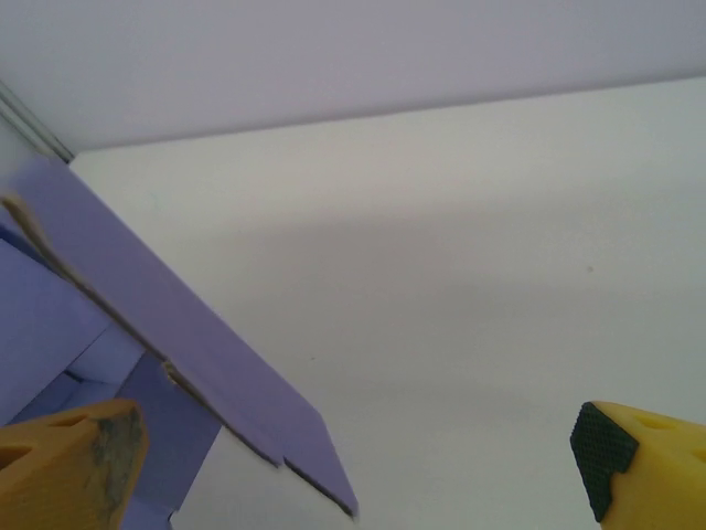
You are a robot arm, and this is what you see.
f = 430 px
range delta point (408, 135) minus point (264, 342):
5 inches
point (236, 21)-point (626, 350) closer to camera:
Point (626, 350)
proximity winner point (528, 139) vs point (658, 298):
Point (658, 298)
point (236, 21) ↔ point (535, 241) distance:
16 inches
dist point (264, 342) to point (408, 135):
11 inches
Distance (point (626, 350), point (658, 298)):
2 inches
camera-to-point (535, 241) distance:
14 inches
